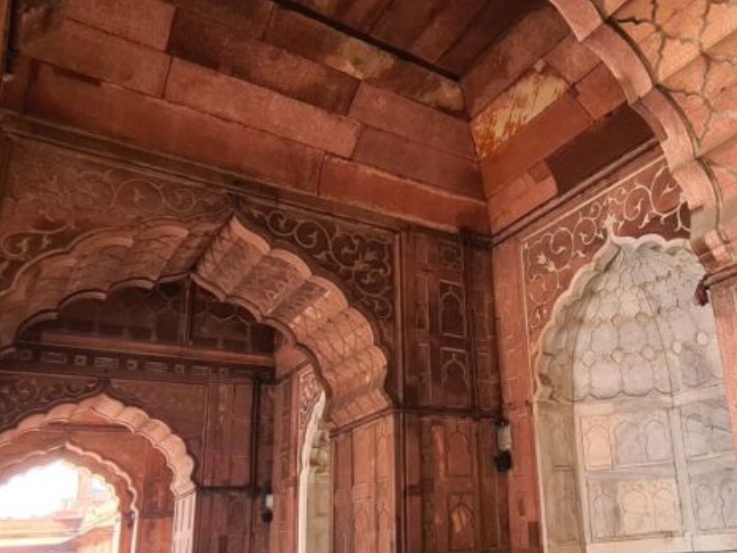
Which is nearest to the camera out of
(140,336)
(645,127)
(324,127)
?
(645,127)

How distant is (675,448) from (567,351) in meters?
1.67

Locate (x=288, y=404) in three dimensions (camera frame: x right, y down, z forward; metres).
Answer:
(-1.22, 2.22, 12.19)

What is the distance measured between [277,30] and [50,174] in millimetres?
2210

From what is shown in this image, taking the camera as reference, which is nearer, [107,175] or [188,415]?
[107,175]

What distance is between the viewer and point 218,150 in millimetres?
6600

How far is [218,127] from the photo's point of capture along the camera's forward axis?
6.62m

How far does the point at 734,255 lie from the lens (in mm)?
3894

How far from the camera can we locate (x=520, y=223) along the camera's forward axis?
7.14 metres

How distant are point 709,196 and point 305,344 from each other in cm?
472

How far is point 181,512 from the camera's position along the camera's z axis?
12.5 metres

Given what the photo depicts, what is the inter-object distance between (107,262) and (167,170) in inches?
45.2

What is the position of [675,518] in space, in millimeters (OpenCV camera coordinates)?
(3224, 2555, 6549)

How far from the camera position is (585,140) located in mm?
6378

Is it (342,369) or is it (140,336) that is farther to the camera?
(140,336)

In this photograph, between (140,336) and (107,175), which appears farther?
(140,336)

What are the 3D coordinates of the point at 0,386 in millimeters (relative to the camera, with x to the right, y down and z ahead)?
(-4909, 1625, 11001)

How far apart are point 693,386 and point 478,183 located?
325 centimetres

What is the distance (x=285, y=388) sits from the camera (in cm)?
1240

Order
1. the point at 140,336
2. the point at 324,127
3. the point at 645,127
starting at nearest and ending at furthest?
the point at 645,127
the point at 324,127
the point at 140,336

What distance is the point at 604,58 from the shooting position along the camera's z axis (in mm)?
4289

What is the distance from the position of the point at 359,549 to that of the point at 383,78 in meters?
4.58

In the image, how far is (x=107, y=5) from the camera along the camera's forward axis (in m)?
6.11
